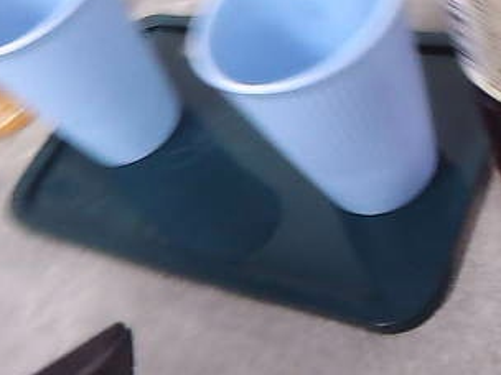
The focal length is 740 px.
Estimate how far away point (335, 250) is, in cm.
33.7
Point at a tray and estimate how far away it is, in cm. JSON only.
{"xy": [215, 211], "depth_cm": 37.6}
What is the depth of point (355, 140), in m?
0.288
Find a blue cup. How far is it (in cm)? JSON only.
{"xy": [91, 78], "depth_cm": 36.1}
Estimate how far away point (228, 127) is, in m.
0.407
